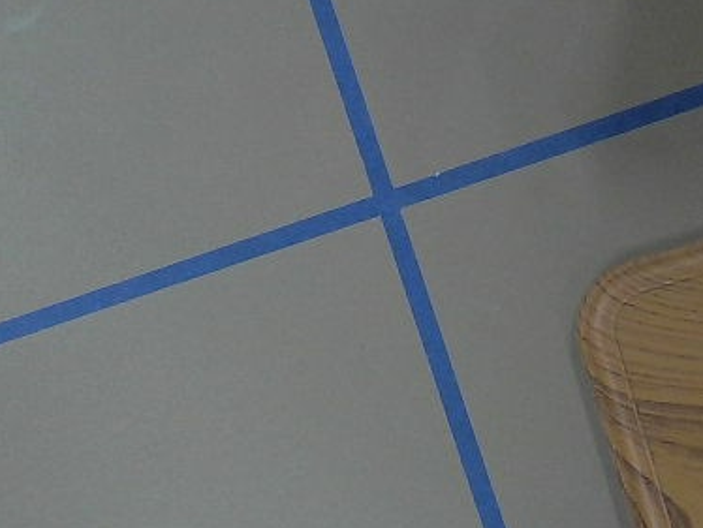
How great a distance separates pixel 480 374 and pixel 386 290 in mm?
61

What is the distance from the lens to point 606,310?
0.40 m

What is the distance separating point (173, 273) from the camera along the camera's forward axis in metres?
0.43

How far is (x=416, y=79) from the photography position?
1.384 feet

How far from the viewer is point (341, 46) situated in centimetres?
42.7

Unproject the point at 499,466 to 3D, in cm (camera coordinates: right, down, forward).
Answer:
(7.1, 9.7, 41.2)

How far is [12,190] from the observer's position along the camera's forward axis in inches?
17.57

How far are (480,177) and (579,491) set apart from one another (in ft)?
0.51

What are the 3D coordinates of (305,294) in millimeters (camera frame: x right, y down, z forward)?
(-22, 15, 426)

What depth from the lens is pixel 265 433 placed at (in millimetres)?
427

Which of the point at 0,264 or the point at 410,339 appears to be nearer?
the point at 410,339

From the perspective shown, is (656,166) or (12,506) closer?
(656,166)

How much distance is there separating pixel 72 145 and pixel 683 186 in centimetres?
29.7

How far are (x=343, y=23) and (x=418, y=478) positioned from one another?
0.22 meters

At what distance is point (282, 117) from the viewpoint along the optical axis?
0.43 metres

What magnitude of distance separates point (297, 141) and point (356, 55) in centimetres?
5.0

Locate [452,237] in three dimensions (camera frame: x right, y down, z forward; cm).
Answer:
(4.8, -1.3, 41.8)

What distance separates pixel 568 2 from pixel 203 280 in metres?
0.22

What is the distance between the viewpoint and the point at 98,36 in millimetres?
442

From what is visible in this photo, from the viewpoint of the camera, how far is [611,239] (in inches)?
16.06
